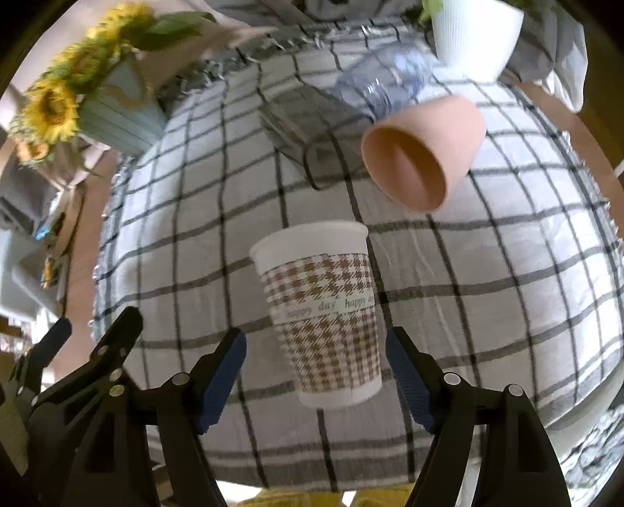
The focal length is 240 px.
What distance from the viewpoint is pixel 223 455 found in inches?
5.91

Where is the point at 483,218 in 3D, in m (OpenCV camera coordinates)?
(0.140, -0.040, 0.161)

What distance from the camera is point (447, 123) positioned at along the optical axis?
11.9 centimetres

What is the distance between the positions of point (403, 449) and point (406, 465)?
1.7cm

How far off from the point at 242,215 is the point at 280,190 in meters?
0.041

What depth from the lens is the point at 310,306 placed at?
0.108 m

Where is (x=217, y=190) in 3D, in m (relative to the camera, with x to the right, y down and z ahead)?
(-0.100, -0.079, 0.222)

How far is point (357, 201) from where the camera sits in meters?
0.187

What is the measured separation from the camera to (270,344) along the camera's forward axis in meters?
0.171

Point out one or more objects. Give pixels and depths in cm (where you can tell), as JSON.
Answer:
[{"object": "clear bottle", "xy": [385, 84]}, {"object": "pink cup", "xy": [422, 152]}, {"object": "white planter", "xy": [473, 33]}, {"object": "paper cup", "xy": [323, 312], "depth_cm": 10.7}]

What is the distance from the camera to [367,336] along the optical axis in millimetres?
113

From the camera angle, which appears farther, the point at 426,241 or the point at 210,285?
the point at 210,285

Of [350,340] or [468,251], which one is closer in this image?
[350,340]

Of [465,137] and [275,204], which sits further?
[275,204]

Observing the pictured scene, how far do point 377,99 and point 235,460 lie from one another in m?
0.327

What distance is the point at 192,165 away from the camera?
0.803 feet

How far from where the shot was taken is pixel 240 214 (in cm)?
20.7

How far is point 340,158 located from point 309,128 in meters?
0.059
